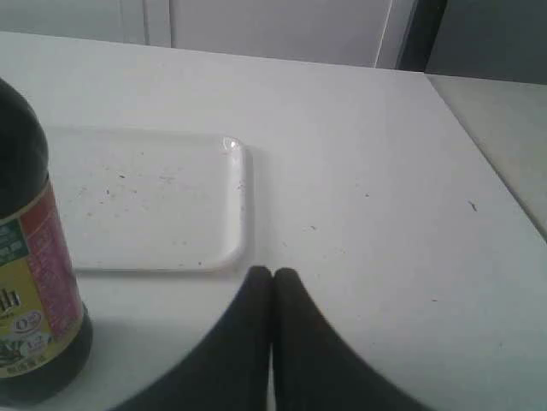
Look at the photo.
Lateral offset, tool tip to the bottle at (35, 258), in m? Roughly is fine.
Should be 0.10 meters to the left.
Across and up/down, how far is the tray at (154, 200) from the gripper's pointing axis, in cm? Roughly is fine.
To center the tray at (154, 200) on the tool axis, the gripper moves 10 centimeters to the left and 7 centimeters down.
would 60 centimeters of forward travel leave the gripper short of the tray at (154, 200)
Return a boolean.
False
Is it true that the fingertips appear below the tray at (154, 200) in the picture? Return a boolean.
True.
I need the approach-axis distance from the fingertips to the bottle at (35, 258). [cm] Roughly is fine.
Approximately 6 centimeters.
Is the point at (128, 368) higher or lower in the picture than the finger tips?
In the picture, the point at (128, 368) appears lower than the finger tips.
